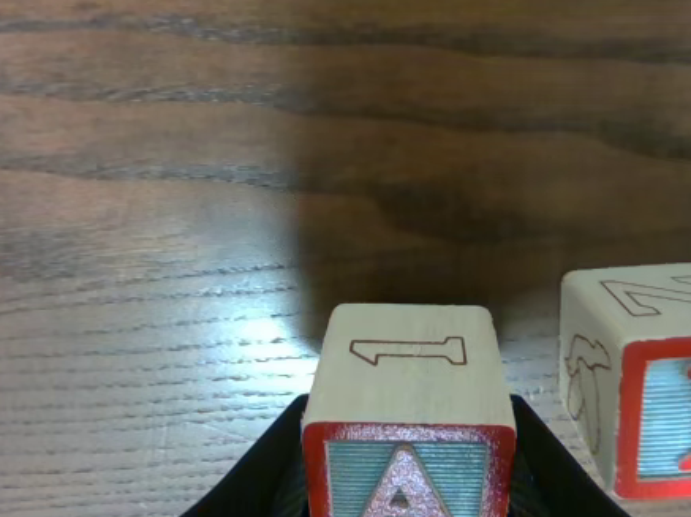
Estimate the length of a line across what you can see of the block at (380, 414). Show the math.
Physical size: about 2.9 cm
Edges: (304, 414), (513, 414)
Size in pixels = 513 - 304 = 209 px
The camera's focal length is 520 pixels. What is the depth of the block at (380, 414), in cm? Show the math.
Distance = focal length * physical size / size in pixels = 520 * 2.9 / 209 = 7.2 cm
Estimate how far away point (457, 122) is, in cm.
9.7
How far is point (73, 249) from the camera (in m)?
0.104
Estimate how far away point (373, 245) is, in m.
0.104
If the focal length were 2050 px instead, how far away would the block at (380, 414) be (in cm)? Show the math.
Distance = focal length * physical size / size in pixels = 2050 * 2.9 / 209 = 28.4 cm
